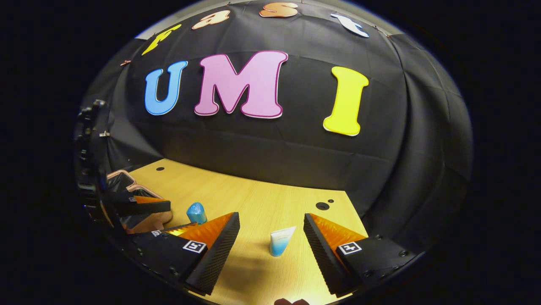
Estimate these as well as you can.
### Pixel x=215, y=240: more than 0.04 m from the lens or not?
yes

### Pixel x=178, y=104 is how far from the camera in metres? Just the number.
0.493

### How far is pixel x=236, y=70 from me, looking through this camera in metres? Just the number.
0.422

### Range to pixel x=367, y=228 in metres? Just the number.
0.545

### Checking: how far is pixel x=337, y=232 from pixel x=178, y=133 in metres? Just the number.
0.744

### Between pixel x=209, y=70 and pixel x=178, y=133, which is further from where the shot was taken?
pixel x=178, y=133

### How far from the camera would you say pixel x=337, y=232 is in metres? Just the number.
0.092

